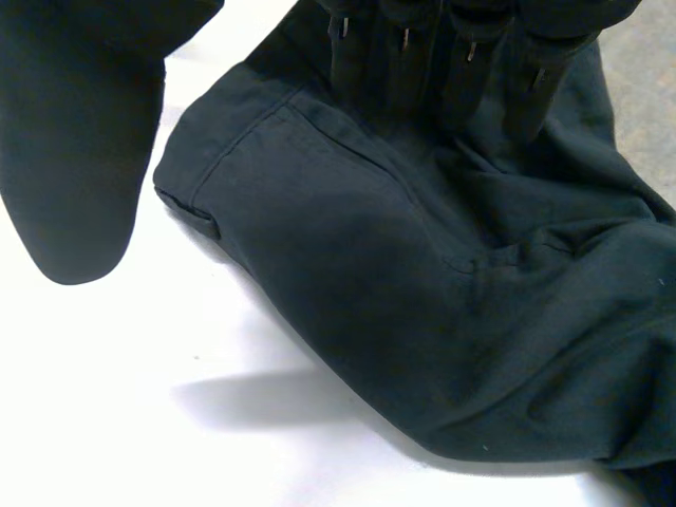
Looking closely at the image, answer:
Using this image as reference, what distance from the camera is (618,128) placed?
0.69 meters

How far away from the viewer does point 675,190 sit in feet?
2.02

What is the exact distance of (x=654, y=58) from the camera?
25.02 inches

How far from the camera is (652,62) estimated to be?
2.096 feet

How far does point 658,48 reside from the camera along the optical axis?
631 mm

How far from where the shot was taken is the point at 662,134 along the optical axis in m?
0.63
